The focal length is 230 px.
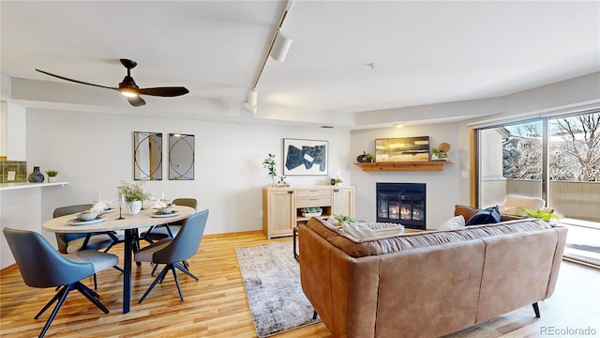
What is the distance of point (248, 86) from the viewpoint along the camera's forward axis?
3.25m

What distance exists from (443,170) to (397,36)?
342 cm

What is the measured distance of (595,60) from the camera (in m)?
2.47

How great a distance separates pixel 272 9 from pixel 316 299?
210 cm

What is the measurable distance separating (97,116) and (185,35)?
2805 mm

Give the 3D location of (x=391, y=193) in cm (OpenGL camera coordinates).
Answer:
(195, -53, -498)

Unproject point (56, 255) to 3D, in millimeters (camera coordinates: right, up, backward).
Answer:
(-1816, -647, -1746)

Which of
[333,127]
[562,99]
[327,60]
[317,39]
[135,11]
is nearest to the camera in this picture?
[135,11]

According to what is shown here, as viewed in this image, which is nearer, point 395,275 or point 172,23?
point 395,275

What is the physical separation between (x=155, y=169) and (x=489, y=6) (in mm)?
4592

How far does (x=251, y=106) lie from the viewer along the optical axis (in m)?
3.47

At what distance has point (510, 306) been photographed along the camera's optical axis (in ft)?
5.85

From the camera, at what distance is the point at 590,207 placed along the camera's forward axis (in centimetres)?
306

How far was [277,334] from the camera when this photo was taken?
179cm

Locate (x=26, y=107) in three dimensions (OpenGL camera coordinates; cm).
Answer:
(-387, 87, -331)

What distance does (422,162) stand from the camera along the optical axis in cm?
449

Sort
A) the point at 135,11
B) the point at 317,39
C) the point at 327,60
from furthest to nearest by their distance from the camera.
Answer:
the point at 327,60 → the point at 317,39 → the point at 135,11

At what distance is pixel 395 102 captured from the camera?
402 cm

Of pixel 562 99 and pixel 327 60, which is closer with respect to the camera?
pixel 327 60

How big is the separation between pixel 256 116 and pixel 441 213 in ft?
13.0

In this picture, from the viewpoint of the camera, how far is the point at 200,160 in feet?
13.8

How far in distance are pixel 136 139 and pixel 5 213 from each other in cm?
168

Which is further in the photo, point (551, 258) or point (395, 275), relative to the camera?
point (551, 258)
